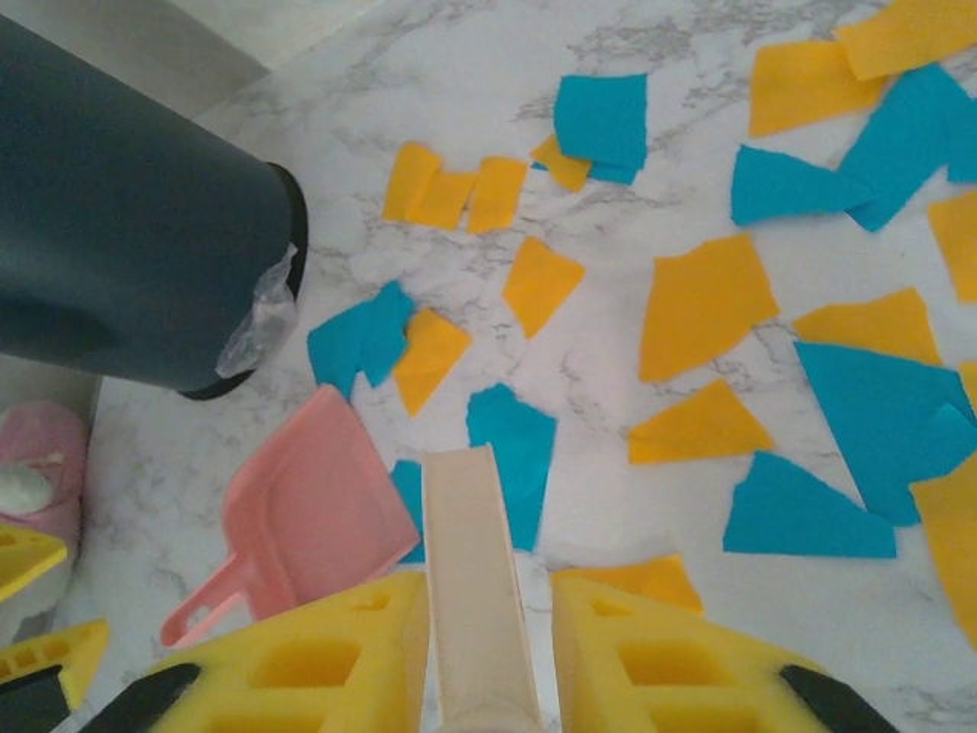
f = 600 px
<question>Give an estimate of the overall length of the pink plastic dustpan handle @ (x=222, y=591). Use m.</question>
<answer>Maybe 0.081 m.</answer>
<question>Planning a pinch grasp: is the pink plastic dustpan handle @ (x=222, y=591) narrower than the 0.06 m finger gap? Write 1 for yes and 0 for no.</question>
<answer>1</answer>
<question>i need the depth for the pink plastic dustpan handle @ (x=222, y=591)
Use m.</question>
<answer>The depth is 0.419 m.</answer>
